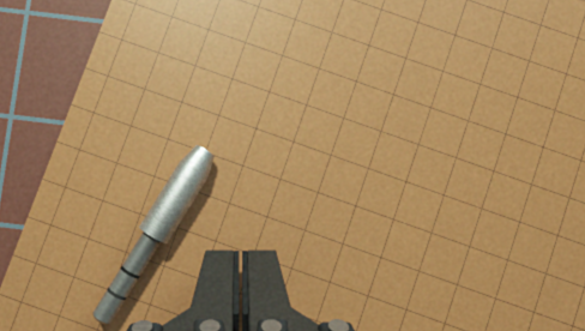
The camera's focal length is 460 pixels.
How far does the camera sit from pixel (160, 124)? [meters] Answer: The depth is 0.145 meters.
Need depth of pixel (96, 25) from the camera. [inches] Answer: Estimated at 5.8 inches.
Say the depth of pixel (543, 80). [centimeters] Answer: Roughly 16.0 centimeters.
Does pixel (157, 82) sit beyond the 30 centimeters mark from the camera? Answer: No
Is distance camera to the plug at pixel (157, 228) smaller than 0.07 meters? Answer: No
